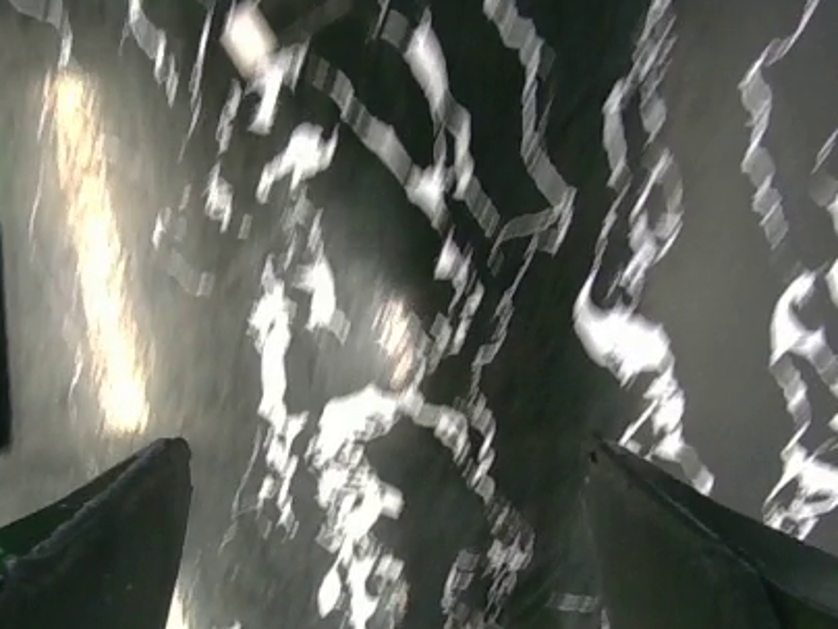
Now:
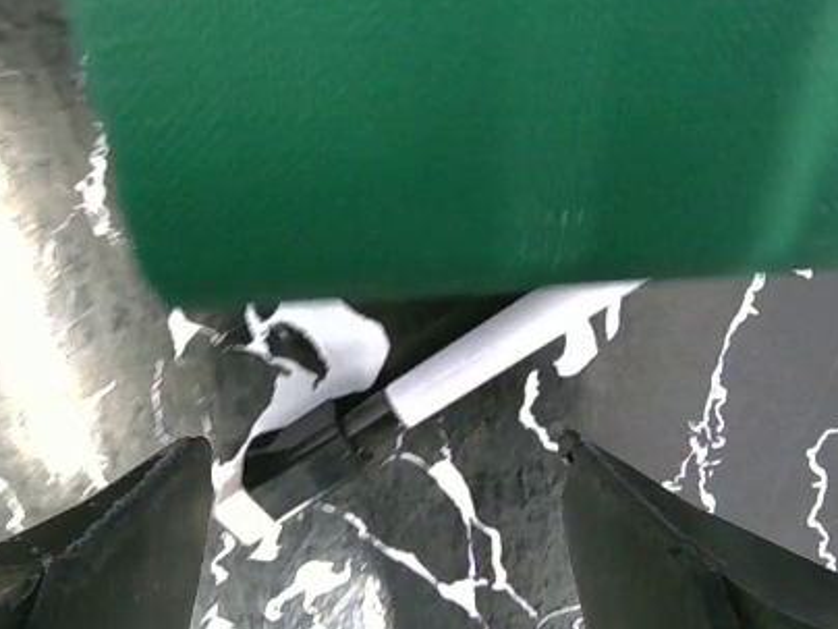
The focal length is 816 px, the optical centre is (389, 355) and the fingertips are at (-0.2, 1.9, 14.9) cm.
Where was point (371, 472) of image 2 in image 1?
[361, 46]
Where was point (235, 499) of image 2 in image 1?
[243, 25]
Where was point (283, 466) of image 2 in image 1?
[287, 20]
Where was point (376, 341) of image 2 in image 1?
out of view
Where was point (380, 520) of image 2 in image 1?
[365, 80]
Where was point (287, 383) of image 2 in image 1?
out of view
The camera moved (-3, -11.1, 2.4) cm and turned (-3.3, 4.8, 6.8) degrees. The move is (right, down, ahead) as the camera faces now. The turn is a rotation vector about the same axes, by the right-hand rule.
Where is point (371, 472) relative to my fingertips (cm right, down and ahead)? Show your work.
Match in image 1: (361, 46)
Lens distortion: small
Without the rotation = (361, 46) rotated by (3.3, -4.8, -6.8) degrees = (250, -2)
Disparity in y = -2 - 472 = -474 px
Pixels from centre = -2 - 355 = -357 px
Depth = (focal length * move down - pixels from centre * move ahead) / disparity = (816 * (-11.1) - (-357) * 2.4) / (-474) = (-9057.6 - (-856.8)) / (-474) = -8200.8 / (-474) = 17.3 cm
Right of the camera = (x - centre x) * depth / focal length = (371 - 389) * 17.3 / 816 = -0.4 cm
Down from the camera = (y - centre y) * depth / focal length = (472 - 355) * 17.3 / 816 = 2.5 cm
Offset = (right, down, depth) - fingertips = (-0.4, 2.5, 17.3) - (-0.2, 1.9, 14.9) = (-0.2, 0.6, 2.4) cm
Between the fingers? no
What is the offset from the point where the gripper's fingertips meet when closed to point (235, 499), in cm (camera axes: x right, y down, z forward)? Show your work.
Match in image 1: (243, 25)
Lens distortion: small
Without the rotation = (243, 25) rotated by (3.3, -4.8, -6.8) degrees = (124, -14)
Disparity in y = -14 - 499 = -513 px
Pixels from centre = -14 - 355 = -369 px
Depth = (focal length * move down - pixels from centre * move ahead) / disparity = (816 * (-11.1) - (-369) * 2.4) / (-513) = (-9057.6 - (-885.6)) / (-513) = -8172 / (-513) = 15.9 cm
Right of the camera = (x - centre x) * depth / focal length = (235 - 389) * 15.9 / 816 = -3.0 cm
Down from the camera = (y - centre y) * depth / focal length = (499 - 355) * 15.9 / 816 = 2.8 cm
Offset = (right, down, depth) - fingertips = (-3.0, 2.8, 15.9) - (-0.2, 1.9, 14.9) = (-2.8, 0.9, 1.0) cm
Between the fingers? maybe
